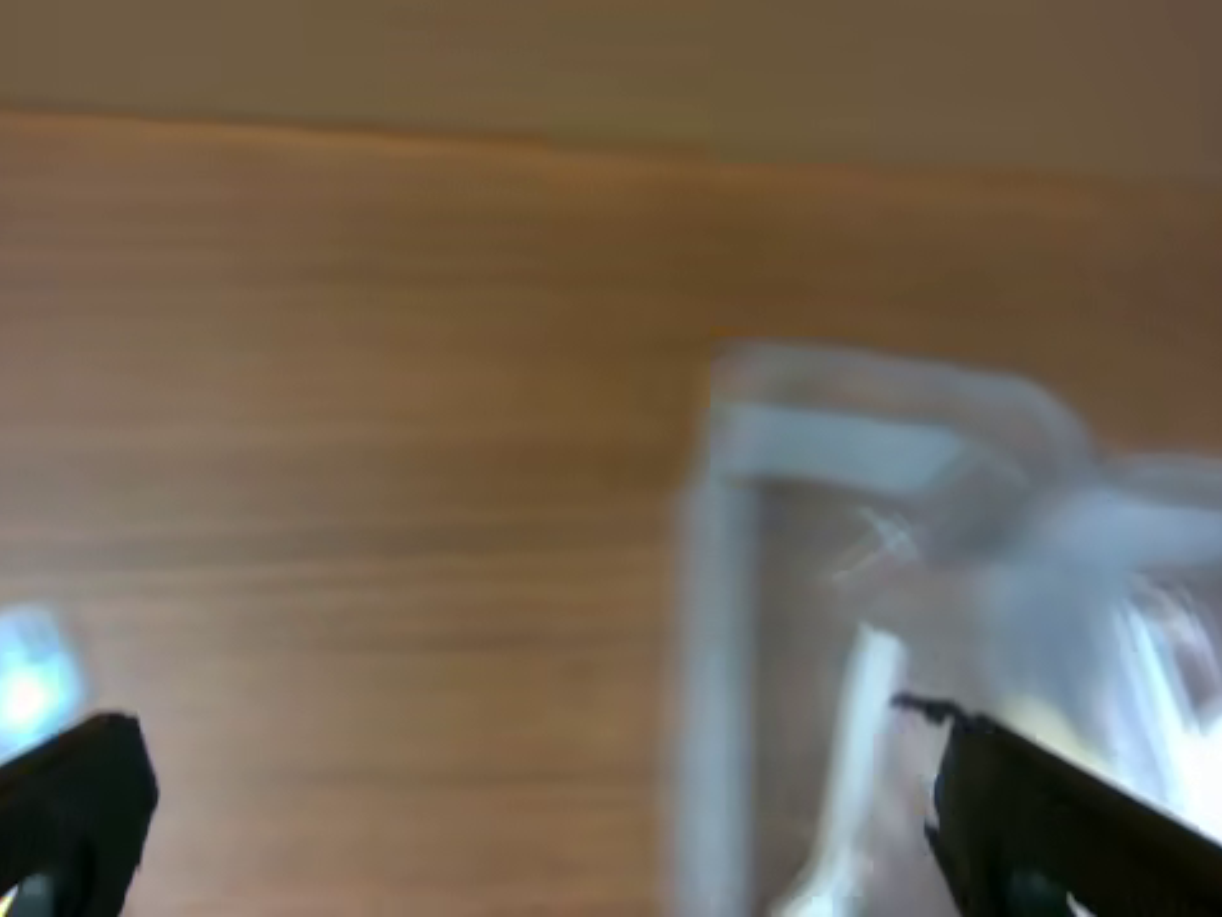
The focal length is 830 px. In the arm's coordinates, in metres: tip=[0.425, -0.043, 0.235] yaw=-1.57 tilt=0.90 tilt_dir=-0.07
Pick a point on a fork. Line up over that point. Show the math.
Fork: at (849, 765)
Spot straight below the gripper: (488, 822)
Offset right in the picture ~ 0.147 m
Offset up in the picture ~ 0.023 m
Picture right, in the arm's axes = (cos(yaw), sin(yaw)) = (cos(-1.57), sin(-1.57)) = (0.001, -1.000)
Picture up, in the arm's axes = (-sin(yaw), cos(yaw)) = (1.000, 0.001)
Move = offset right * picture right + offset up * picture up = 0.147 * (0.001, -1.000) + 0.023 * (1.000, 0.001) = (0.023, -0.147) m
Target = tip + move = (0.425, -0.043) + (0.023, -0.147) = (0.448, -0.190) m
Distance to move = sqrt(0.023**2 + (-0.147)**2) = 0.149 m
Lined up before moving (within 0.02 m)? 0.149 >= 0.02, so no
